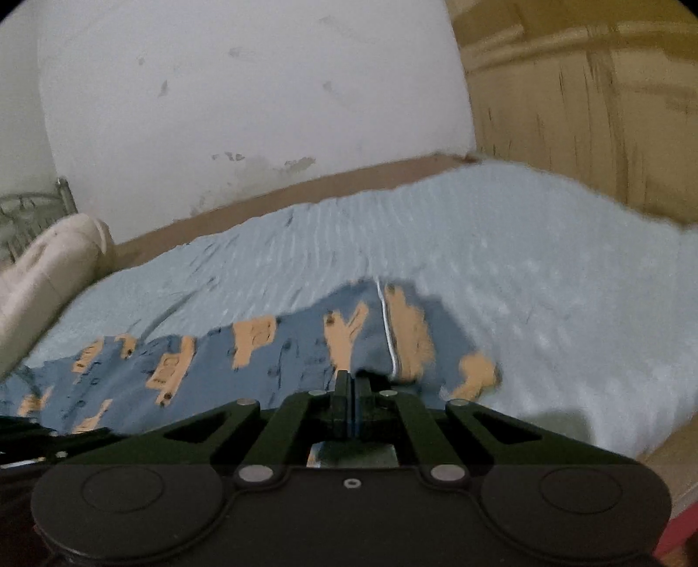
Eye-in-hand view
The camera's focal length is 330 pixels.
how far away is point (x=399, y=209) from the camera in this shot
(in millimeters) approx. 514 millimeters
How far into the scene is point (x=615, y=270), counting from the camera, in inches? approx. 8.9 inches
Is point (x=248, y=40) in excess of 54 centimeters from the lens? yes
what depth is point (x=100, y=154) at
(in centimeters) approx. 135.2 centimeters
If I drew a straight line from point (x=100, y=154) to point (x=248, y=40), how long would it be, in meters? approx. 1.035 meters
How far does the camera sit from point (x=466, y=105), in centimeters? approx. 126.9 centimeters
